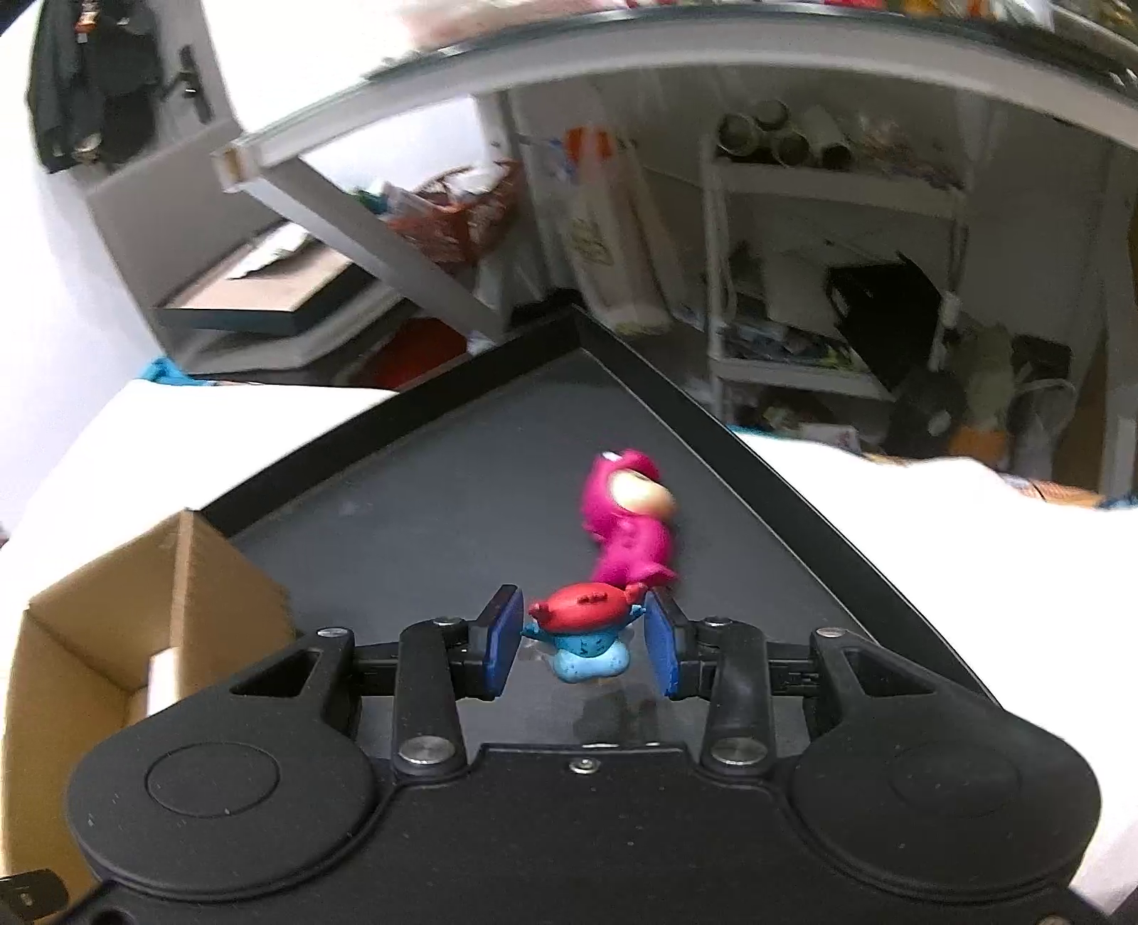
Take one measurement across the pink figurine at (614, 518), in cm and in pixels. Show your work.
Physical size ≈ 3.9 cm
Edge pixels: (584, 519), (669, 518)
Apparent size = sqrt((669 - 584)^2 + (519 - 518)^2) = 85 px
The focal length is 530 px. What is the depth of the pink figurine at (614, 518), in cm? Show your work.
Distance = focal length * physical size / apparent size = 530 * 3.9 / 85 = 24.3 cm
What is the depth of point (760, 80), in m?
0.495
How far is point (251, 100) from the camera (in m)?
0.701
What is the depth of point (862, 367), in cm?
57.8
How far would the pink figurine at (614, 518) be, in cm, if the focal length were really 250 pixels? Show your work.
Distance = focal length * physical size / apparent size = 250 * 3.9 / 85 = 11.5 cm
